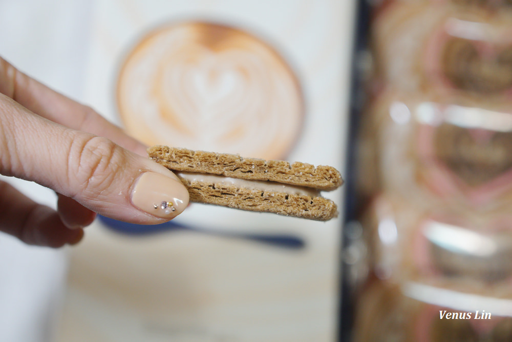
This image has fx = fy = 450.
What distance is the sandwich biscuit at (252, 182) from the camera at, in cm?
11.6 cm
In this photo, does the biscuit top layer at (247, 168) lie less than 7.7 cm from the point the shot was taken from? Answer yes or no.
No
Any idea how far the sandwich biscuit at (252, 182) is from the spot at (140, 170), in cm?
2.9 cm
